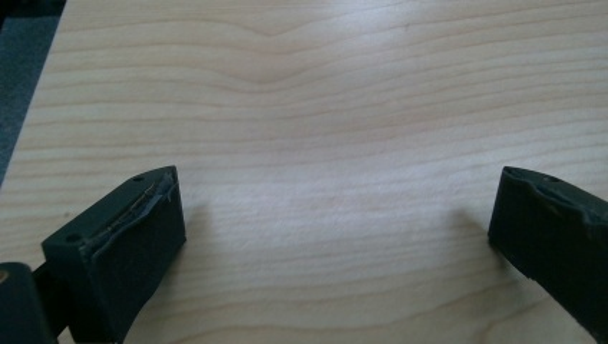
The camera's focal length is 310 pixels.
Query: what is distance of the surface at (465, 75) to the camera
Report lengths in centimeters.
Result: It's roughly 12.0 cm from the lens.
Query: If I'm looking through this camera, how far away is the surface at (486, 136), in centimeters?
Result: The camera is 10.9 cm from the surface at (486, 136).
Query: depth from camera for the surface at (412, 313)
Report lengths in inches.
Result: Looks like 3.5 in.
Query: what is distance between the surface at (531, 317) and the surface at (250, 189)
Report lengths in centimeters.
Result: Looks like 9.0 cm.
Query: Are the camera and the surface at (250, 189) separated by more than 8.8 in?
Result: no
